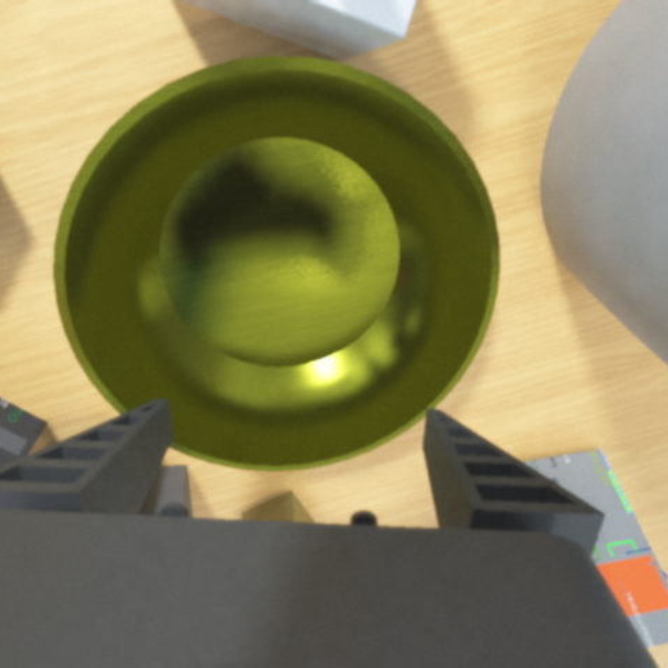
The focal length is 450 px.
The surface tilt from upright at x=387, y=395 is 15 deg.
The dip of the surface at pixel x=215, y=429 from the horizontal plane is 80 deg.
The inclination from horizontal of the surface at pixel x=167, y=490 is 90 deg.
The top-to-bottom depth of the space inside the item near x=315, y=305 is 45 mm.
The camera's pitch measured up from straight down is 30 deg.
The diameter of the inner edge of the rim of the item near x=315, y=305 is 144 mm.
